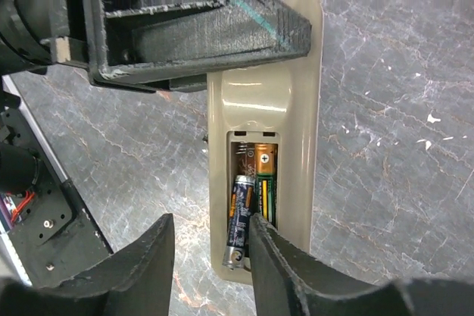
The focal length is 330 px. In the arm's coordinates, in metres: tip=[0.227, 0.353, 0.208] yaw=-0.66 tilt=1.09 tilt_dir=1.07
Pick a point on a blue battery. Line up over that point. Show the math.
Blue battery: pixel (240, 212)
Where the gripper would land: (216, 220)
Error right in the image ≈ 0.013 m
Error up in the image ≈ 0.003 m
Image right, in the arm's axes = (cos(yaw), sin(yaw)) = (cos(-0.66), sin(-0.66)) = (0.790, -0.613)
Image up, in the arm's axes = (-sin(yaw), cos(yaw)) = (0.613, 0.790)
Move = error right * image right + error up * image up = 0.013 * (0.790, -0.613) + 0.003 * (0.613, 0.790) = (0.012, -0.006) m
New position = tip + move = (0.227, 0.353) + (0.012, -0.006) = (0.239, 0.347) m
Length of the move = sqrt(0.012^2 + (-0.006)^2) = 0.013 m
Lined up to begin with (within 0.02 m)? 0.013 < 0.02, so yes
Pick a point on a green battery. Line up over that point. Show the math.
Green battery: pixel (265, 149)
Where the gripper would land: (216, 220)
Error right in the image ≈ 0.026 m
Error up in the image ≈ 0.029 m
Image right, in the arm's axes = (cos(yaw), sin(yaw)) = (cos(-0.66), sin(-0.66)) = (0.790, -0.613)
Image up, in the arm's axes = (-sin(yaw), cos(yaw)) = (0.613, 0.790)
Move = error right * image right + error up * image up = 0.026 * (0.790, -0.613) + 0.029 * (0.613, 0.790) = (0.038, 0.007) m
New position = tip + move = (0.227, 0.353) + (0.038, 0.007) = (0.265, 0.360) m
Length of the move = sqrt(0.038^2 + 0.007^2) = 0.039 m
Lined up to begin with (within 0.02 m)? 0.039 >= 0.02, so no
